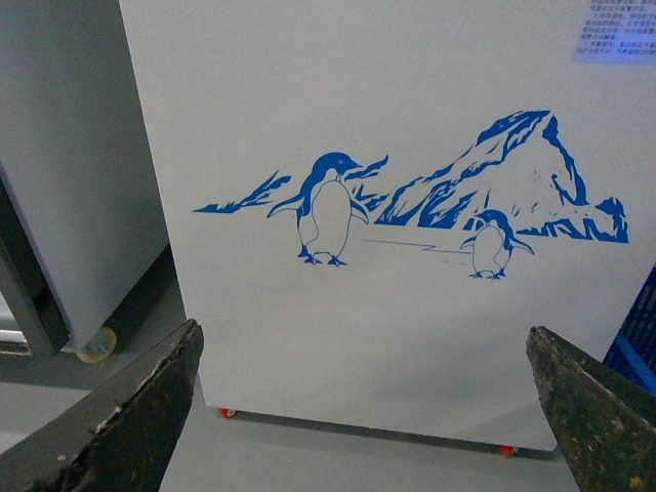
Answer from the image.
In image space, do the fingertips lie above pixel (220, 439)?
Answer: Yes.
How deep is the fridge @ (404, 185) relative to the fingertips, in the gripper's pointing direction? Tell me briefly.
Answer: Along the gripper's pointing direction, the fridge @ (404, 185) lies ahead of the fingertips by 0.268 meters.
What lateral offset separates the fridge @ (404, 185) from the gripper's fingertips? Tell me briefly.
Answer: To line the gripper up with the fridge @ (404, 185), it needs to move 0.060 meters right.
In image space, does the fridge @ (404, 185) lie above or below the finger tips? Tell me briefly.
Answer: In the 2D image, the fridge @ (404, 185) is above the finger tips.
